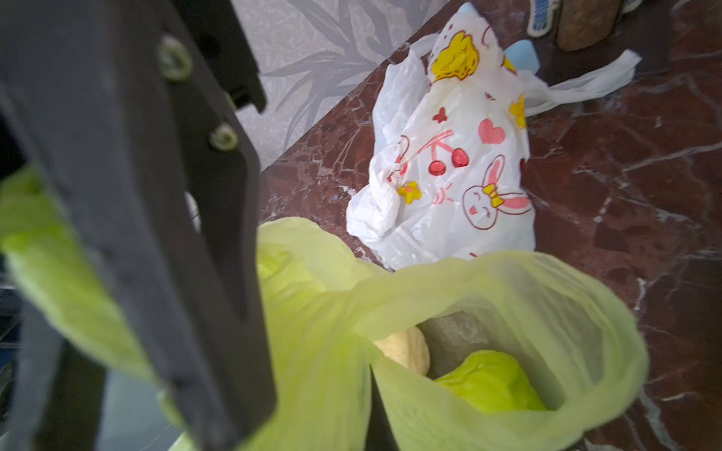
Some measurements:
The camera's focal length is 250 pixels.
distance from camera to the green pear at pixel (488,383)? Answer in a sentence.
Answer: That's 8.2 in.
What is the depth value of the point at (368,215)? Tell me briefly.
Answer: Looks like 13.2 in.
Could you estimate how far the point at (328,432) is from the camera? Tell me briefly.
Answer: About 2.5 in.
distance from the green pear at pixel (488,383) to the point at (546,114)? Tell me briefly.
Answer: Around 11.9 in, point to point.
